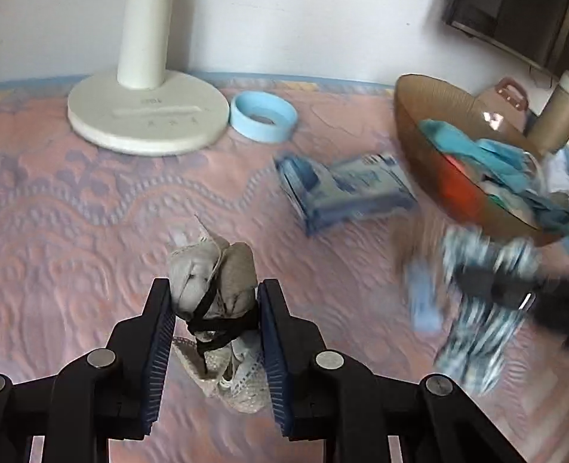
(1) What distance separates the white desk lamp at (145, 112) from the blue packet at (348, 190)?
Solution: 7.2 inches
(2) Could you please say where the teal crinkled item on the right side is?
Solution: In the brown container
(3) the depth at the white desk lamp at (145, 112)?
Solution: 11.5 inches
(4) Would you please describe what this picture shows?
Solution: Black gripper fingers hold a crumpled, pale bundle with a black band around it above a pinkish patterned tabletop, with a round white base, a blue ring, a blue and grey packet and a brown container of items behind it, and a blurry second gripper on the right.
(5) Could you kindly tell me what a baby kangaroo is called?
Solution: A joey
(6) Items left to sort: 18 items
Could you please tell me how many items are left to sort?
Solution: 18 items
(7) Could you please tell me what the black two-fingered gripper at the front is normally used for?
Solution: It is used for grasping and holding objects.
